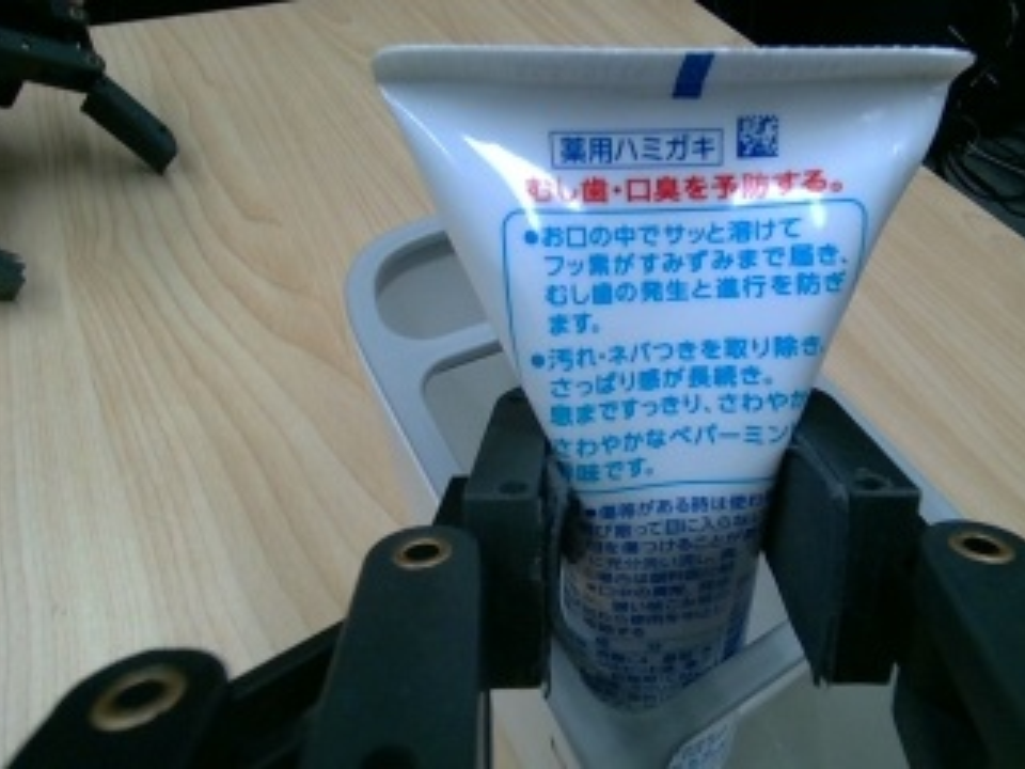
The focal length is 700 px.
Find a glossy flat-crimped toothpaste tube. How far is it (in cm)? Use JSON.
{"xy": [667, 254], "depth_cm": 7.6}
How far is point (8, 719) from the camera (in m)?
0.186
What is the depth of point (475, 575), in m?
0.065
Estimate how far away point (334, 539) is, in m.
0.227
